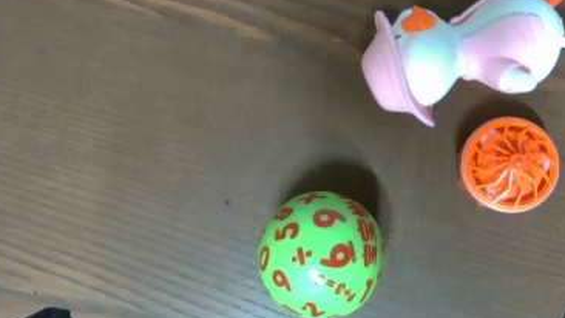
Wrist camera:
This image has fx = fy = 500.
Measured from the camera, the green ball is 23.5cm away.
Measured across, the green ball comes to 6.2cm.
Side to side, the width of the orange toy is about 5.2cm.
